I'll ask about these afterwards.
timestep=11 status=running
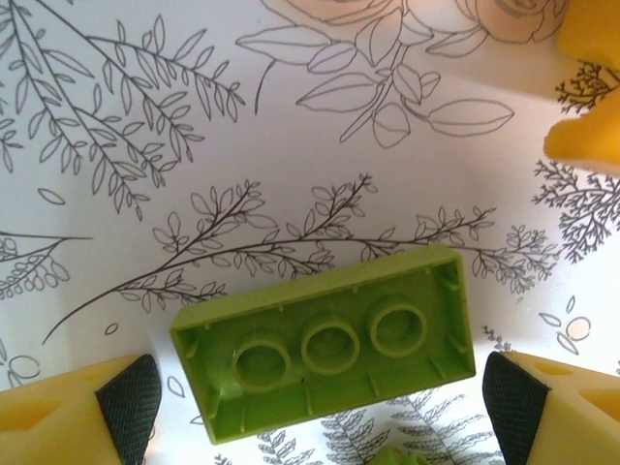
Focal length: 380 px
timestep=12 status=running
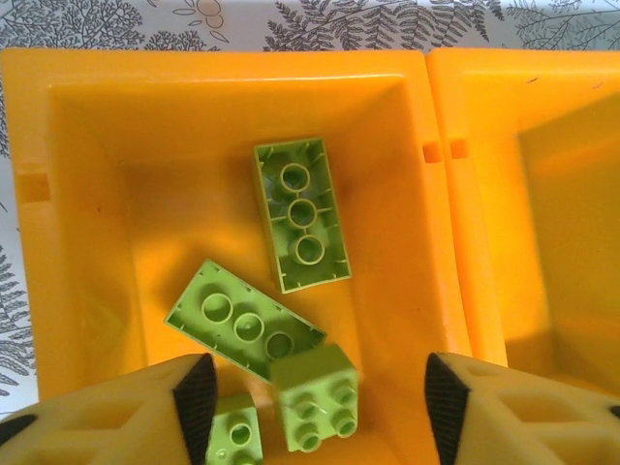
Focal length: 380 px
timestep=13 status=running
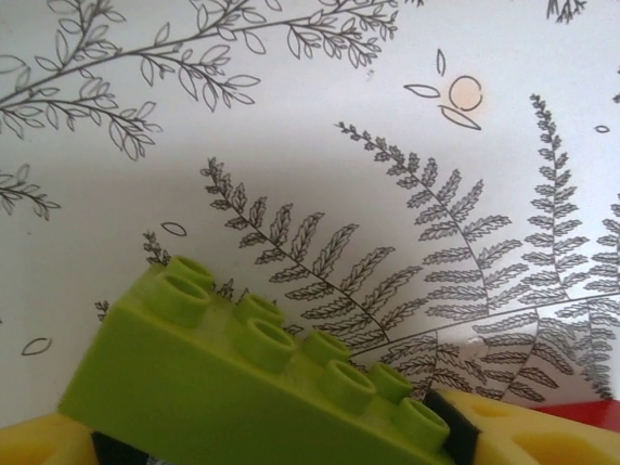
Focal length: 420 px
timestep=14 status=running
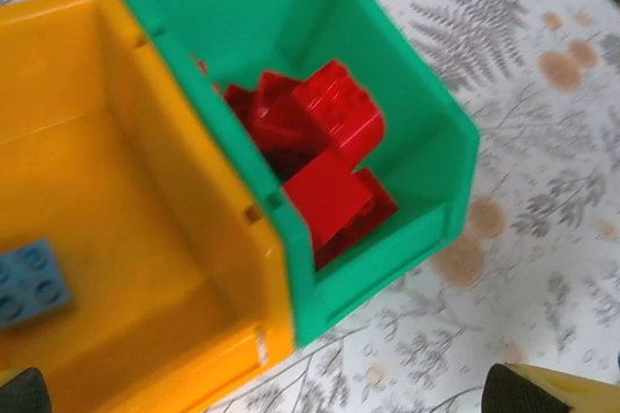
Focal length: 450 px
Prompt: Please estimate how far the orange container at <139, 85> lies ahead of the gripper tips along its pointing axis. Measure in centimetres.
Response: Looks like 12.6 cm.

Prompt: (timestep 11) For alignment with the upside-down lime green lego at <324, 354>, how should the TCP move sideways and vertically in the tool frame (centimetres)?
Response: I'd say 0.1 cm to the right and 0.6 cm up.

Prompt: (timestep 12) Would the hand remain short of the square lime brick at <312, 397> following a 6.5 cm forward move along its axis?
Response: no

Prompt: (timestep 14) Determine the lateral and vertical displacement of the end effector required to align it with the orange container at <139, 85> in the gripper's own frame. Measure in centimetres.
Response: About 5.1 cm to the left and 4.2 cm up.

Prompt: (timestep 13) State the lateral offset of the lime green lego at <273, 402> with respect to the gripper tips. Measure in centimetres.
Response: Just about 0.2 cm to the left.

